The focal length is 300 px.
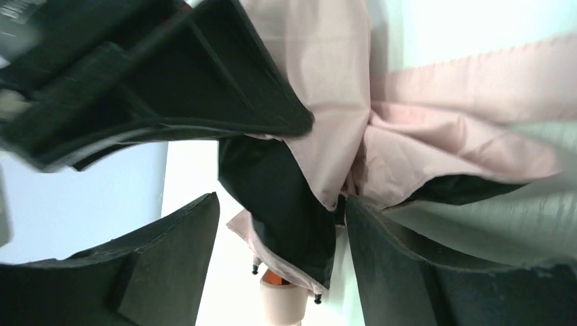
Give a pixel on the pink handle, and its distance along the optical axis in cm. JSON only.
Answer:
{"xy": [279, 308], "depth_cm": 17.7}

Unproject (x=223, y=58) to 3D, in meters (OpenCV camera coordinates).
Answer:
(-0.032, -0.050, 0.136)

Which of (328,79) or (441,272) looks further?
(328,79)

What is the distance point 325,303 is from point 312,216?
73 mm

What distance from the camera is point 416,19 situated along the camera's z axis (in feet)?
0.484

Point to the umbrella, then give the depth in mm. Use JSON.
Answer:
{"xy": [320, 109], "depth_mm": 157}

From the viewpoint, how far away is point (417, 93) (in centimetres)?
14.5

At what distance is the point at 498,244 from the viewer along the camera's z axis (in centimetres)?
11.2

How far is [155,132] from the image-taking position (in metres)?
0.129

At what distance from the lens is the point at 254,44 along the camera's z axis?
13.9cm

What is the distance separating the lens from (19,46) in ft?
0.333

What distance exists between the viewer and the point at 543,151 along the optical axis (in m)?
0.102

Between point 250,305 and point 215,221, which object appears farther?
point 250,305

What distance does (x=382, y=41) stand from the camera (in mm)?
165

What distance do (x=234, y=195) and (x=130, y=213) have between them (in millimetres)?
586

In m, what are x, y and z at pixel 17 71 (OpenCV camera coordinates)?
(-0.091, -0.031, 0.097)

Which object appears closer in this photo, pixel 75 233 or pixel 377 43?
pixel 377 43

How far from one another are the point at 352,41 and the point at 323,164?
0.064 meters

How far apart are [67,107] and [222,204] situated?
26.5 cm
